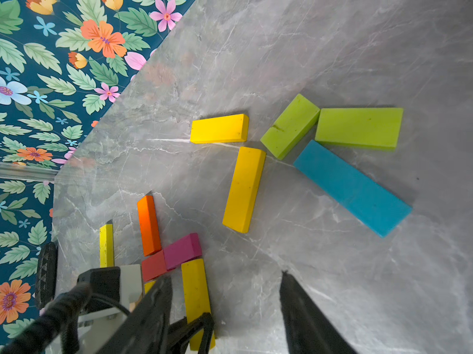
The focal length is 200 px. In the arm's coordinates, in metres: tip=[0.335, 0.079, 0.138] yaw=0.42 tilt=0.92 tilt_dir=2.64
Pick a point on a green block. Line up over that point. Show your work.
Green block: at (298, 117)
Spot straight below the gripper: (301, 255)
Gap right in the image ~ 0.012 m
Gap up in the image ~ 0.126 m
Image right, in the arm's axes = (cos(yaw), sin(yaw)) = (cos(0.42), sin(0.42)) = (0.913, 0.408)
Image up, in the arm's axes = (-sin(yaw), cos(yaw)) = (-0.408, 0.913)
Move = gap right * image right + gap up * image up = 0.012 * (0.913, 0.408) + 0.126 * (-0.408, 0.913) = (-0.040, 0.120) m
New position = tip + move = (0.335, 0.079) + (-0.040, 0.120) = (0.295, 0.199) m
Length of the move = sqrt((-0.040)**2 + 0.120**2) = 0.126 m
Lined up before the move (within 0.02 m)? 0.126 >= 0.02, so no
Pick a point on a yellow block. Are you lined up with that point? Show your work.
Yellow block: at (239, 209)
Spot straight below the gripper: (301, 255)
Gap right in the image ~ -0.059 m
Gap up in the image ~ 0.042 m
Image right, in the arm's axes = (cos(yaw), sin(yaw)) = (cos(0.42), sin(0.42)) = (0.913, 0.408)
Image up, in the arm's axes = (-sin(yaw), cos(yaw)) = (-0.408, 0.913)
Move = gap right * image right + gap up * image up = -0.059 * (0.913, 0.408) + 0.042 * (-0.408, 0.913) = (-0.071, 0.014) m
New position = tip + move = (0.335, 0.079) + (-0.071, 0.014) = (0.264, 0.093) m
Length of the move = sqrt((-0.071)**2 + 0.014**2) = 0.072 m
Lined up (within 0.02 m)? 0.072 >= 0.02, so no
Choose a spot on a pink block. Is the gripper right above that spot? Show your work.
Pink block: at (184, 250)
Spot straight below the gripper: (301, 255)
Gap right in the image ~ -0.147 m
Gap up in the image ~ -0.006 m (measured in the arm's xy plane; from this camera angle, the point appears above the landing spot)
Image right, in the arm's axes = (cos(yaw), sin(yaw)) = (cos(0.42), sin(0.42)) = (0.913, 0.408)
Image up, in the arm's axes = (-sin(yaw), cos(yaw)) = (-0.408, 0.913)
Move = gap right * image right + gap up * image up = -0.147 * (0.913, 0.408) + (-0.006) * (-0.408, 0.913) = (-0.132, -0.065) m
New position = tip + move = (0.335, 0.079) + (-0.132, -0.065) = (0.203, 0.014) m
Length of the move = sqrt((-0.132)**2 + (-0.065)**2) = 0.147 m
Lined up (within 0.02 m)? 0.147 >= 0.02, so no
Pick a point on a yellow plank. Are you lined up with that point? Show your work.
Yellow plank: at (197, 304)
Spot straight below the gripper: (301, 255)
Gap right in the image ~ -0.120 m
Gap up in the image ~ -0.063 m
Image right, in the arm's axes = (cos(yaw), sin(yaw)) = (cos(0.42), sin(0.42)) = (0.913, 0.408)
Image up, in the arm's axes = (-sin(yaw), cos(yaw)) = (-0.408, 0.913)
Move = gap right * image right + gap up * image up = -0.120 * (0.913, 0.408) + (-0.063) * (-0.408, 0.913) = (-0.084, -0.106) m
New position = tip + move = (0.335, 0.079) + (-0.084, -0.106) = (0.251, -0.027) m
Length of the move = sqrt((-0.084)**2 + (-0.106)**2) = 0.135 m
Lined up (within 0.02 m)? 0.135 >= 0.02, so no
